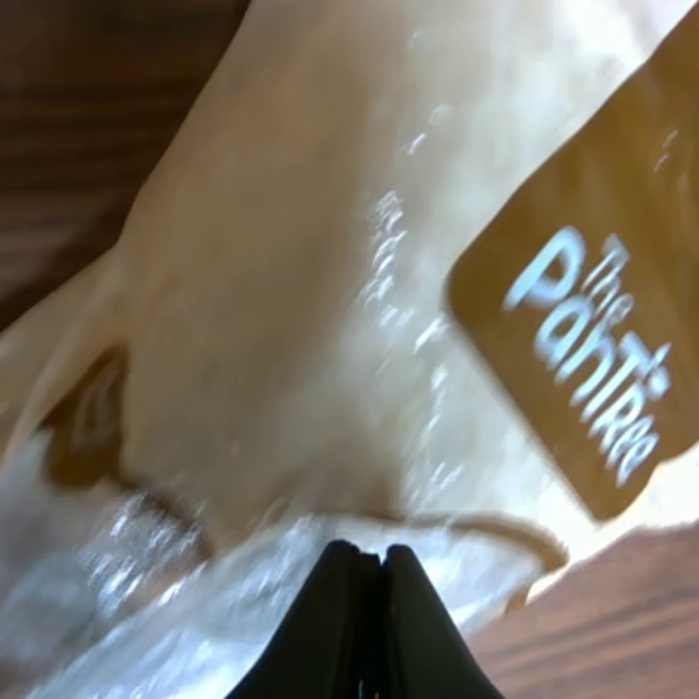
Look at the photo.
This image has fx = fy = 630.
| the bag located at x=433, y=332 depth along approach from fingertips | 3.7 cm |
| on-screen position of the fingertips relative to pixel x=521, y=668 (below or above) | above |
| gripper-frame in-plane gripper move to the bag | right by 1.3 cm and up by 2.3 cm |
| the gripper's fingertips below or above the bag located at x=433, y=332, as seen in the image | below |
